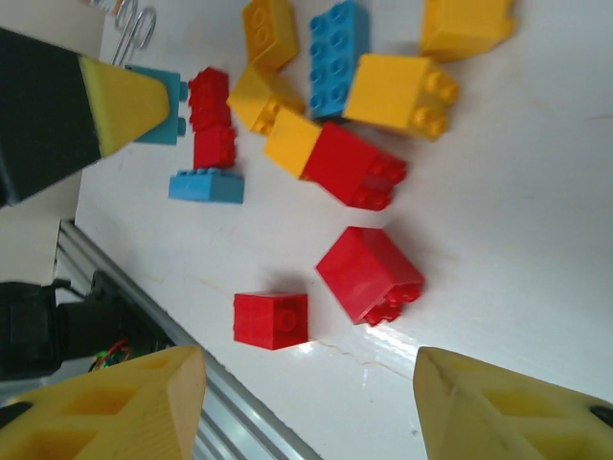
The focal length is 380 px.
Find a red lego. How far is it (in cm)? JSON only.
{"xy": [365, 270], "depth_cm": 18.0}
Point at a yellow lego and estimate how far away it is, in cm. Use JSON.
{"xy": [403, 95], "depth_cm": 17.1}
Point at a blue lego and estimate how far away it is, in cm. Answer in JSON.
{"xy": [207, 186], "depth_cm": 27.9}
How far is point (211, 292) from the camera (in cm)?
32.5
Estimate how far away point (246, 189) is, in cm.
29.7
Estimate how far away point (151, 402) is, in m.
0.07
